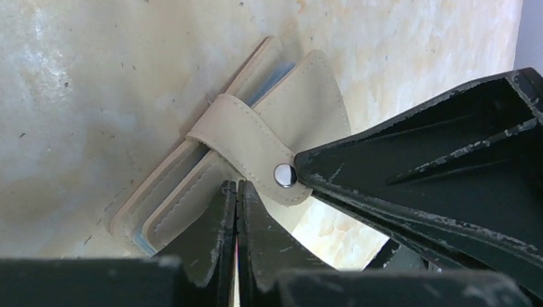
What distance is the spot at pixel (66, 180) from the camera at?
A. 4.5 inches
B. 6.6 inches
A.
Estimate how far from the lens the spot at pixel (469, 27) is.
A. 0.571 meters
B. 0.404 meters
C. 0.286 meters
B.
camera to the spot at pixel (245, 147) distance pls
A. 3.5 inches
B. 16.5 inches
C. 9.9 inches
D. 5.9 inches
D.
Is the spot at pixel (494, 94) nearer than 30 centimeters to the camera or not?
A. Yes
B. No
A.
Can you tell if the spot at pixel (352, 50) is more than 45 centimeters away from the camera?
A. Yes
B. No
B.
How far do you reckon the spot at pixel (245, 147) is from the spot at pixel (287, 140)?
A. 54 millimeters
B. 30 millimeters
B.
